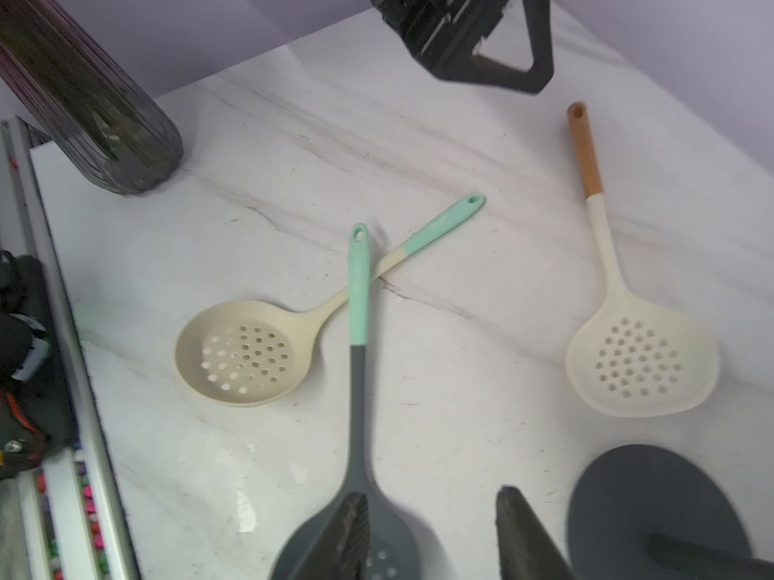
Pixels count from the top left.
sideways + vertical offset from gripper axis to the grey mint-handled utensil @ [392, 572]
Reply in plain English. You'd move 2.8 cm to the left and 20.6 cm down.
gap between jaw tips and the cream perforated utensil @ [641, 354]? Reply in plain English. Distance from the fingertips to the cream perforated utensil @ [641, 354]: 29.0 cm.
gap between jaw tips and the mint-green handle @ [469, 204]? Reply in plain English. Distance from the fingertips to the mint-green handle @ [469, 204]: 33.9 cm.
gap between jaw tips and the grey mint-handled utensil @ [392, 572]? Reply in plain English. Distance from the fingertips to the grey mint-handled utensil @ [392, 572]: 23.1 cm.
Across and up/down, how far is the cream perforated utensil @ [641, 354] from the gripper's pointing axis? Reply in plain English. Aligning the claw with the cream perforated utensil @ [641, 354] in the end effector's frame takes 18.2 cm to the right and 9.4 cm down.
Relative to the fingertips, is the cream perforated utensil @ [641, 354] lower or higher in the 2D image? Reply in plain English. The cream perforated utensil @ [641, 354] is higher in the 2D image.
